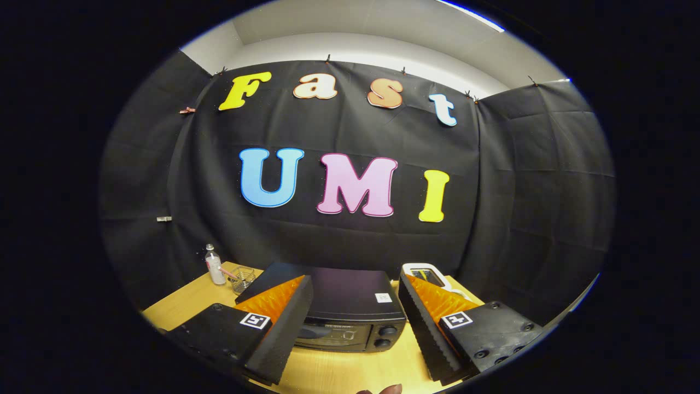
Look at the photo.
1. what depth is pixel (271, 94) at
0.721m.
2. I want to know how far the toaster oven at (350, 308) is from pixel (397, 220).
0.637m.
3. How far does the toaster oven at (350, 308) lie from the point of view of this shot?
0.271m.
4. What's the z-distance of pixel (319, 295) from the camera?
0.312m.
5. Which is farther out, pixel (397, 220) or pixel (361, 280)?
Pixel (397, 220).
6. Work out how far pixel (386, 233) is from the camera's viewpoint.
0.851m.
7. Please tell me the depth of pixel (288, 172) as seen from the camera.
0.769m.
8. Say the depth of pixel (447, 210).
0.908m.
